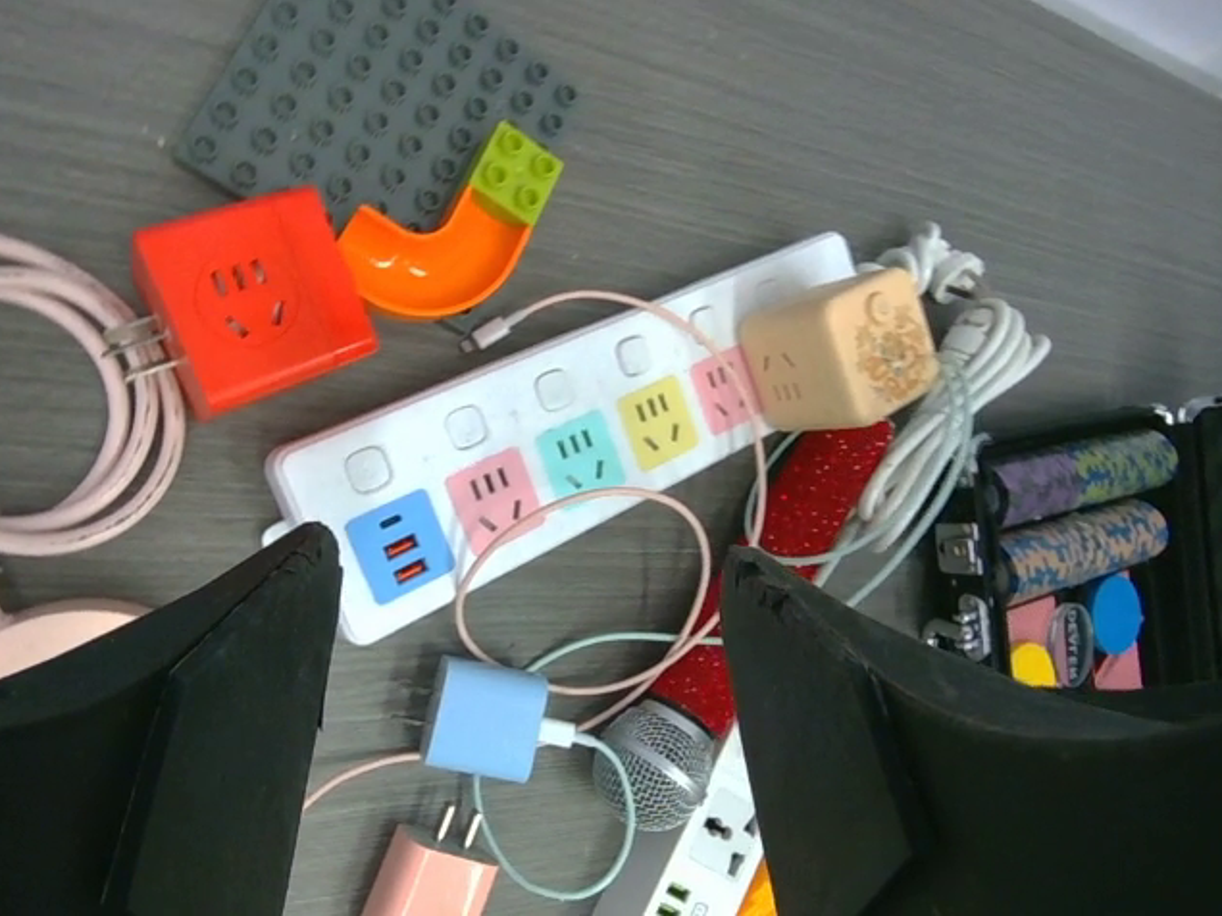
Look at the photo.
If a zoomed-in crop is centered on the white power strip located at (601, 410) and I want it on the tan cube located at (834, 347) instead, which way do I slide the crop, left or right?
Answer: right
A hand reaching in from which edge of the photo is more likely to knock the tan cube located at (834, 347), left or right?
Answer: right
